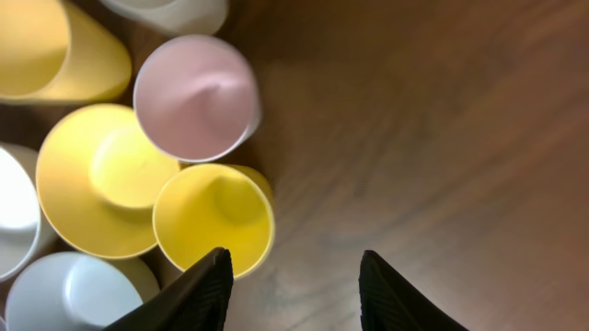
axial distance tip to the white bowl at (19,246) - 14.9 cm
delta to the yellow plastic cup at (62,69) (gripper frame) - left by 14.5 cm, up by 4.8 cm, forward by 12.0 cm
fingertips to the pink cup at (195,93) - left by 8.0 cm, up by 2.3 cm, forward by 17.2 cm
lateral gap to the white bowl at (19,246) - left by 25.9 cm
claw tip to the yellow bowl at (105,171) distance - 25.2 cm
